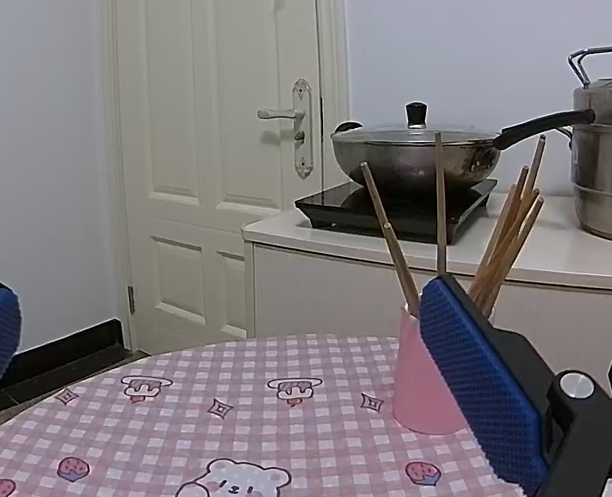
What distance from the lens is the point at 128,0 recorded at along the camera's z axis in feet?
4.922

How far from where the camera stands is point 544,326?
613 mm

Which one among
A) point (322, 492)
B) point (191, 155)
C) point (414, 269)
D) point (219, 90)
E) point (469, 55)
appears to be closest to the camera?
point (322, 492)

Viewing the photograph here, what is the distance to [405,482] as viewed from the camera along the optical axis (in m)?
0.360

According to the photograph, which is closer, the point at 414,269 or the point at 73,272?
the point at 414,269

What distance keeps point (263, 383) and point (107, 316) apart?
157.6 centimetres

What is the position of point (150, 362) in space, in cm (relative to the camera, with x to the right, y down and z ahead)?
(-16.7, 13.3, 53.8)

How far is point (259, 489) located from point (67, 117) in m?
1.595

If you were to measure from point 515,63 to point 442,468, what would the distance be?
2.910 ft

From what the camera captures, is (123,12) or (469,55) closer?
(469,55)

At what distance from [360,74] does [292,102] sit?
20.7cm

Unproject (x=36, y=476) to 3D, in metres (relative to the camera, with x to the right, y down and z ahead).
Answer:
(-0.200, 0.195, 0.334)

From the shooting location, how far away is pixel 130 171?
170.0 cm

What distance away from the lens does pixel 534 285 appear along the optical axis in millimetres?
609

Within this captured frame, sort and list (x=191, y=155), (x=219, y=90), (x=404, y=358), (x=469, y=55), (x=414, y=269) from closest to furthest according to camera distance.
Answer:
1. (x=404, y=358)
2. (x=414, y=269)
3. (x=469, y=55)
4. (x=219, y=90)
5. (x=191, y=155)

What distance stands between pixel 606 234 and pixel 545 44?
0.469m

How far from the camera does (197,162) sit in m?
1.519

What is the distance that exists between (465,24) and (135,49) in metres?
1.099

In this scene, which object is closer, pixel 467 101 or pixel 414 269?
pixel 414 269

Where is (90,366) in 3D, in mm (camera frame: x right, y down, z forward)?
(-786, 477, 1765)

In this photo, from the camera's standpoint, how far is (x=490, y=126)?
1043 mm

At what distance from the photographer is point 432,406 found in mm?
410

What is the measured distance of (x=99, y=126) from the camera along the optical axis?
5.595 feet
